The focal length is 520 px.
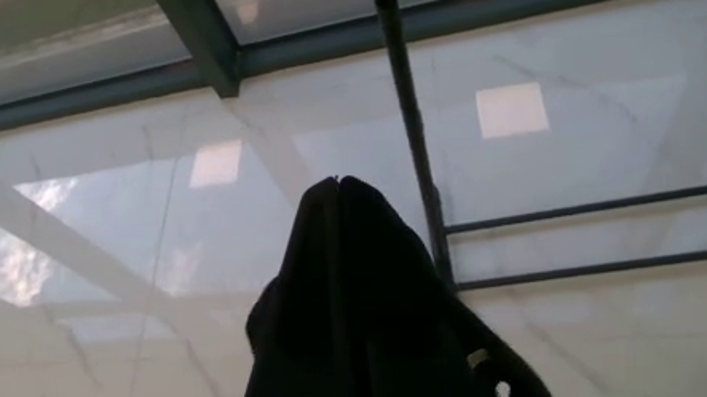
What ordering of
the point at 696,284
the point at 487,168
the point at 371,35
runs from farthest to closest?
1. the point at 371,35
2. the point at 487,168
3. the point at 696,284

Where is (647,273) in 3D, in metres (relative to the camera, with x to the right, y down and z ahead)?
(0.613, 0.160, 1.174)

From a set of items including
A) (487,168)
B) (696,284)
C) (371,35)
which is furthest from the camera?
(371,35)

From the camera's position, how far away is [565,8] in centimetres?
157.8

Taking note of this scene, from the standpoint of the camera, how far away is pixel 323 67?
1.659 meters

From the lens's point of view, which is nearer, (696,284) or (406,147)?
(696,284)

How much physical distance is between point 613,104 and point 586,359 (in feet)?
2.145

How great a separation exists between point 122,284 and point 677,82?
153.7cm

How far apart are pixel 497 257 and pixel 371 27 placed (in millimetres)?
811

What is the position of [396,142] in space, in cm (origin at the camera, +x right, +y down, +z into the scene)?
(11.0, -15.0, 145.4)

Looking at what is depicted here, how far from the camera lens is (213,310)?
1298 mm

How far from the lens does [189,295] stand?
1.332m

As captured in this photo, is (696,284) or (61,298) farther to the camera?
(61,298)

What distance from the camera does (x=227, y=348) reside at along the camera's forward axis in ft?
4.085

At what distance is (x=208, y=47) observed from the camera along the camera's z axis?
148.4 cm

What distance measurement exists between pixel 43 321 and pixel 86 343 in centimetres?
17.7

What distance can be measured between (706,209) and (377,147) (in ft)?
2.474

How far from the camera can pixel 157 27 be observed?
5.249ft

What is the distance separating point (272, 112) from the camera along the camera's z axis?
5.258 feet

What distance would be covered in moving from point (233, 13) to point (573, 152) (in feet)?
3.439

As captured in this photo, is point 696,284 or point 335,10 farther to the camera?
point 335,10

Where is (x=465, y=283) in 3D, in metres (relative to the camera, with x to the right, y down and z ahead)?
(0.249, 0.196, 1.228)

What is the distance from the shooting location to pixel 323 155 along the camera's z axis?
148.2 cm
